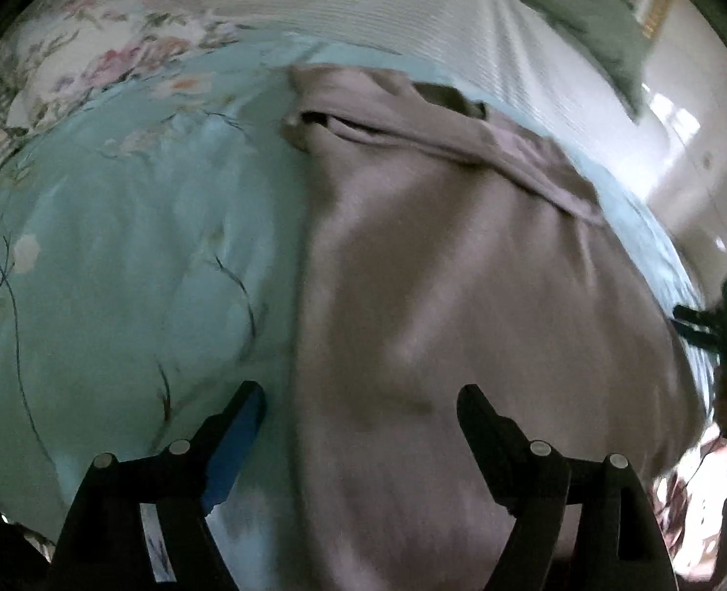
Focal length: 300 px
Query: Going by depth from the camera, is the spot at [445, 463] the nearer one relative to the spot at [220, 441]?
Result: No
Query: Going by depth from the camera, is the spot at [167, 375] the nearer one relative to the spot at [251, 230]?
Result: Yes
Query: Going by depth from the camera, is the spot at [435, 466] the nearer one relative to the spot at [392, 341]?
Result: Yes
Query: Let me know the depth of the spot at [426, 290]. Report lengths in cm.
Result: 16 centimeters
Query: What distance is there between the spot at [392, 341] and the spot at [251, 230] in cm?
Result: 10 centimeters
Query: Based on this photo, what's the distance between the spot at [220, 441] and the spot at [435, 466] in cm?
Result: 9 centimeters
